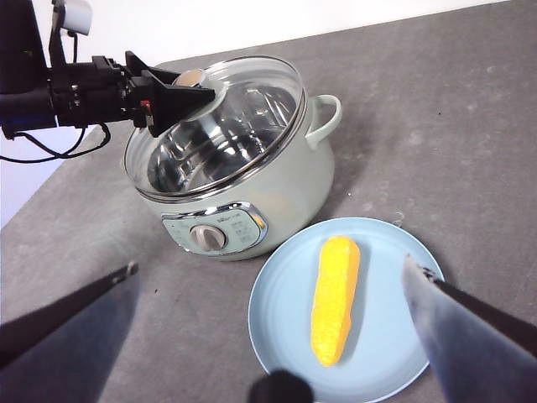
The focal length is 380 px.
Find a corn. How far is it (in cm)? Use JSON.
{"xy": [336, 299], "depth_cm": 36.3}
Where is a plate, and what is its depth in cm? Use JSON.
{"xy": [277, 323], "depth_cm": 40.5}
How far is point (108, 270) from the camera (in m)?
0.571
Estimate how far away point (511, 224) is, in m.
0.385
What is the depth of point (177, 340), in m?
0.445
